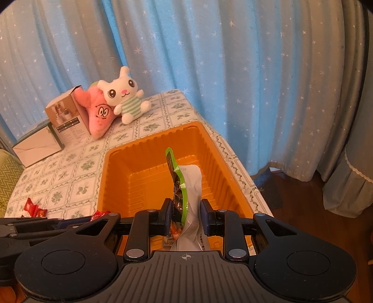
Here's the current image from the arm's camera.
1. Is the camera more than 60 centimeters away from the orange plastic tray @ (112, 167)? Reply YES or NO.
NO
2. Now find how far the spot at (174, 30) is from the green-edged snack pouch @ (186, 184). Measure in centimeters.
Straight line: 73 centimeters.
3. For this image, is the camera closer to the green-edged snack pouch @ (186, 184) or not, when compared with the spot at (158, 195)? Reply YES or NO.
YES
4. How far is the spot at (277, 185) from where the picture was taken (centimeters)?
113 centimeters from the camera.
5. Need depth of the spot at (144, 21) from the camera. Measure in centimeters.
Around 51 centimeters.
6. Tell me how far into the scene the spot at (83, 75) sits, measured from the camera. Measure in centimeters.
Estimated at 70 centimeters.
